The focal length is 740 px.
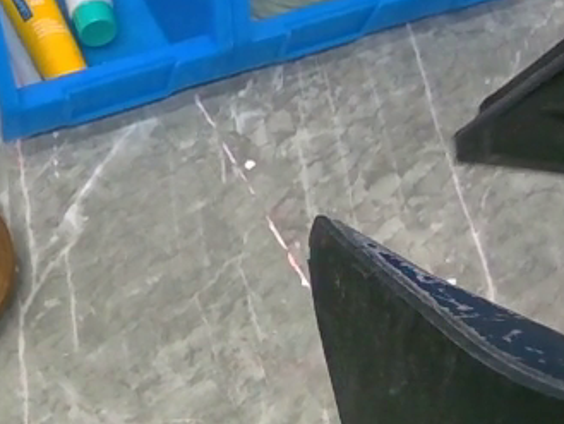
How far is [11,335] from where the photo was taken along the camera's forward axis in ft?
1.303

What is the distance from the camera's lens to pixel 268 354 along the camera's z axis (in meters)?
0.436

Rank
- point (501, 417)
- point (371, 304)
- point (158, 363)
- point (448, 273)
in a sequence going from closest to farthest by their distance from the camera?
point (501, 417)
point (371, 304)
point (158, 363)
point (448, 273)

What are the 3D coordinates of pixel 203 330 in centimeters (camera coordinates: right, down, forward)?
(-4.6, 6.7, 43.1)

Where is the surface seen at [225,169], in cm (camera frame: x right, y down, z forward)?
(-3.8, -2.8, 48.4)

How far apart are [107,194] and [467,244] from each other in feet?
0.757

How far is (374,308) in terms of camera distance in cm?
11.7

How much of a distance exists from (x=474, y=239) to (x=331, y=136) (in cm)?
11.0

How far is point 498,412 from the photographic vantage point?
0.083 metres

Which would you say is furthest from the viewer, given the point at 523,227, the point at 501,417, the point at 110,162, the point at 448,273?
the point at 523,227

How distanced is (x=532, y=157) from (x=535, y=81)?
2.8cm

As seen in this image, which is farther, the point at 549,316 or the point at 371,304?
the point at 549,316

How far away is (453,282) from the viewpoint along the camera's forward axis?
0.492 metres

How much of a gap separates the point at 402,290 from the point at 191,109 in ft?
1.332

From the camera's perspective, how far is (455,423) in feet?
0.303

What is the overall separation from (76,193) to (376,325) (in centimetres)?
35.9

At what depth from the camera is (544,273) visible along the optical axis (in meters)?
0.513

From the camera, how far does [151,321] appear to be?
42.4 cm

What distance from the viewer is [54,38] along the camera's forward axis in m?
0.459

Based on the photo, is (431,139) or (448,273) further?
(431,139)

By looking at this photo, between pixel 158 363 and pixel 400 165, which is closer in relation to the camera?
pixel 158 363

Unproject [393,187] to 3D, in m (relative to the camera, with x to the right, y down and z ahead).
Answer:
(0.070, -0.017, 0.513)

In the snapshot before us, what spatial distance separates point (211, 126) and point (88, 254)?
0.125 meters
